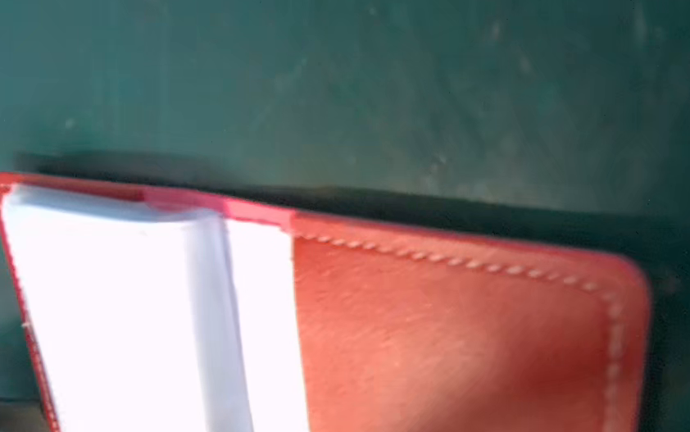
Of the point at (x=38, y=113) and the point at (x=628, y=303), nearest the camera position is the point at (x=628, y=303).
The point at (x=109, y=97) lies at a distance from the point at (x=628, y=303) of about 4.4 inches.
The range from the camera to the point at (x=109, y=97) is 5.1 inches.
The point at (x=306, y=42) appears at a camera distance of 3.8 inches.
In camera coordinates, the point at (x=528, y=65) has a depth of 2.9 inches.
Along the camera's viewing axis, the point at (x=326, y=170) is 3.9 inches out.
